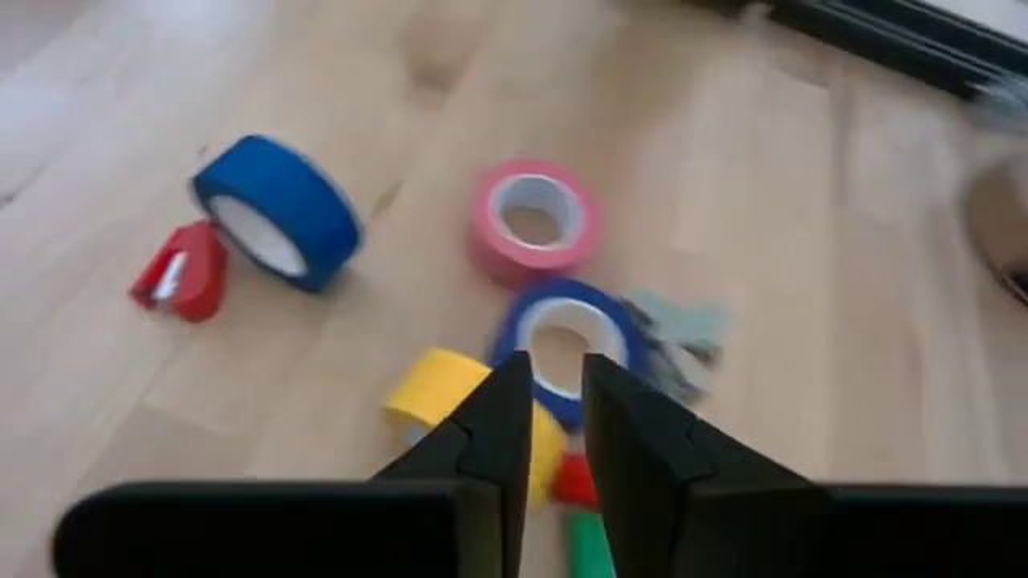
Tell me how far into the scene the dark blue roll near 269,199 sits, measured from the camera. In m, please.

0.176 meters

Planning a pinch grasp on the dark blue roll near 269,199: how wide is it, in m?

0.056 meters

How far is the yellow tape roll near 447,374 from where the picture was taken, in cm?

16.4 centimeters

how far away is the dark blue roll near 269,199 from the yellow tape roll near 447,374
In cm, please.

8.5 centimeters

